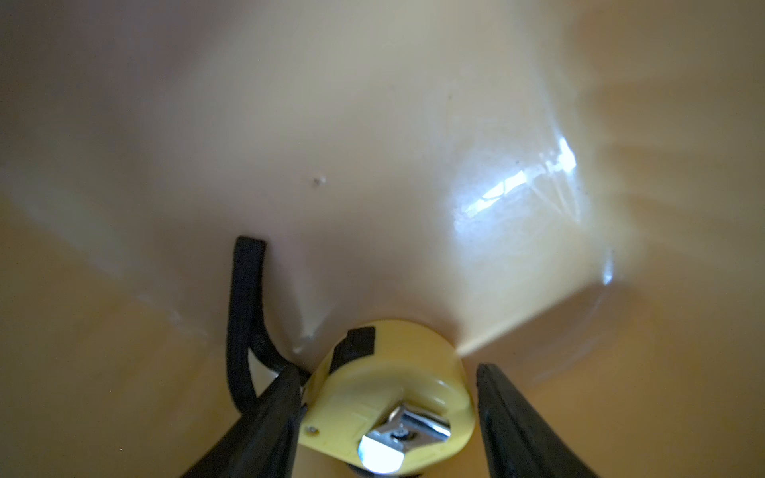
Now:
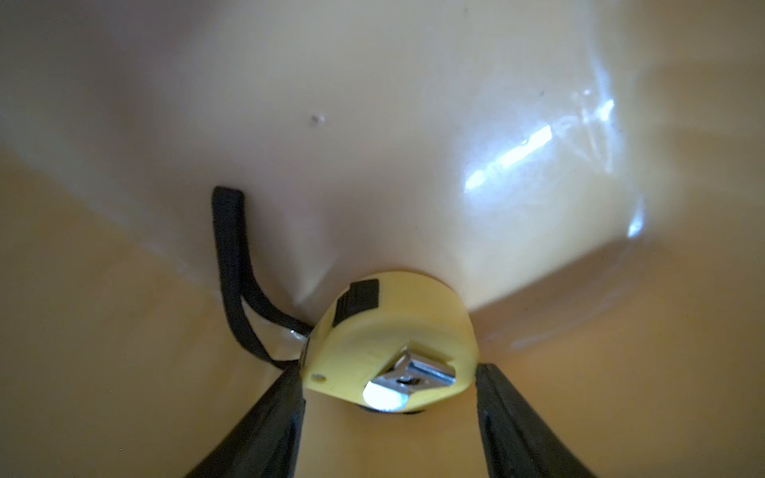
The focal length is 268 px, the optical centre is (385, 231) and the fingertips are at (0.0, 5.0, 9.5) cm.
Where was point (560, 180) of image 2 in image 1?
[537, 234]
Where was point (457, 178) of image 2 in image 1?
[446, 233]
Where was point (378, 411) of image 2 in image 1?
[373, 474]
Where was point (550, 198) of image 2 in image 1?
[530, 250]
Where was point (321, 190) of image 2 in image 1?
[321, 243]
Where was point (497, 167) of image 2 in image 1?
[482, 223]
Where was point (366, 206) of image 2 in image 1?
[363, 258]
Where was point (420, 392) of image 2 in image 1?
[415, 450]
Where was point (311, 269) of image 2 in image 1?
[310, 316]
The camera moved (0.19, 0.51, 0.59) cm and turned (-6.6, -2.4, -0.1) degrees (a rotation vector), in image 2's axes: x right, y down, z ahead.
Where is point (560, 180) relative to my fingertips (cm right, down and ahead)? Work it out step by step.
In image 1: (537, 234)
Lens distortion: small, but non-square pixels can throw off triangulation
Depth ~ 7.9 cm
Right of the camera = (x - centre x) * depth / focal length = (560 - 385) * 7.9 / 268 = 5.2 cm
Down from the camera = (y - centre y) * depth / focal length = (180 - 231) * 7.9 / 268 = -1.5 cm
From the fingertips = (right, down, depth) - fingertips = (5.2, -1.5, 7.9) - (0.0, 5.0, 9.5) = (5.2, -6.5, -1.6) cm
Between the fingers? no
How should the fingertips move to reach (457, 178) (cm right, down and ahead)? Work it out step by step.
In image 1: (446, 233)
Lens distortion: small, but non-square pixels can throw off triangulation
Depth ~ 7.9 cm
Right of the camera = (x - centre x) * depth / focal length = (457 - 385) * 7.9 / 268 = 2.1 cm
Down from the camera = (y - centre y) * depth / focal length = (178 - 231) * 7.9 / 268 = -1.6 cm
From the fingertips = (right, down, depth) - fingertips = (2.1, -1.6, 7.9) - (0.0, 5.0, 9.5) = (2.1, -6.6, -1.6) cm
Between the fingers? no
